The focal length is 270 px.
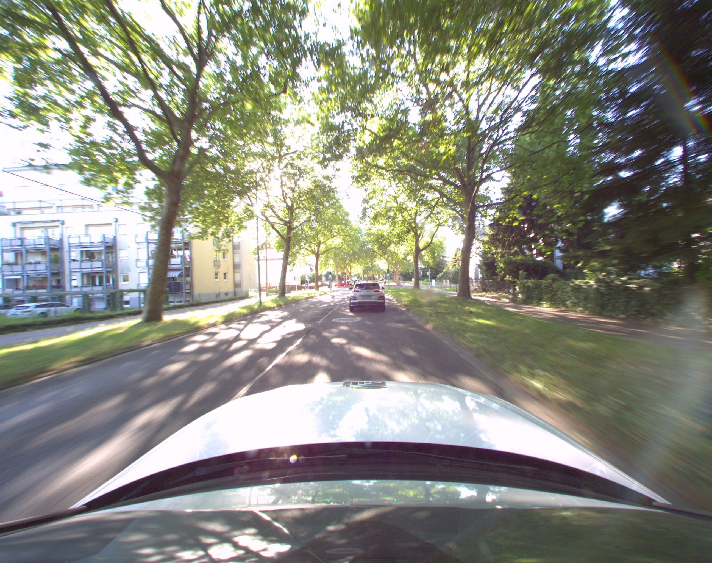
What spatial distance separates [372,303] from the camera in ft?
42.1

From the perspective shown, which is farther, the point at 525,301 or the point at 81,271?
the point at 81,271

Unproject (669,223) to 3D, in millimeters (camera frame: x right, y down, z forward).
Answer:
(9366, -1678, 8101)

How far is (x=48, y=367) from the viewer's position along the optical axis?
4.75 m

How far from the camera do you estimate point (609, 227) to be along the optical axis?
412 inches

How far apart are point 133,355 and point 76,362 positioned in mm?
864

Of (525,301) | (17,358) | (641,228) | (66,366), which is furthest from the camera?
(525,301)

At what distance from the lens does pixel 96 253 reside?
30.6m

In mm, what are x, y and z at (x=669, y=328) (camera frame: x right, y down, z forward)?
(10560, 1627, 9113)

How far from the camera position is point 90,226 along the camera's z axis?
3041 cm

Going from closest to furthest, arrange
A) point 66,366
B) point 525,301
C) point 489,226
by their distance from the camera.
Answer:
point 66,366 < point 525,301 < point 489,226

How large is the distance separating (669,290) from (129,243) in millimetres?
42672

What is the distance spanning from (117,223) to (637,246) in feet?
140

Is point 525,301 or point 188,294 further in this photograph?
point 188,294

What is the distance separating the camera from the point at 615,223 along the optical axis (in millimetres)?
10424

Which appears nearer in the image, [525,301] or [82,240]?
[525,301]

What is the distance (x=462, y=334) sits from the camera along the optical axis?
6.69m

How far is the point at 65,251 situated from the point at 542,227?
164 feet

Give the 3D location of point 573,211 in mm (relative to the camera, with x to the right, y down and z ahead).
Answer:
(9428, -2972, 11811)

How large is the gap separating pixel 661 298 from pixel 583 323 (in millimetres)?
2849

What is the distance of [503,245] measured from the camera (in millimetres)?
27666

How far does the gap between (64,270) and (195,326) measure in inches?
1379

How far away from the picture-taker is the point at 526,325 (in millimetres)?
7498
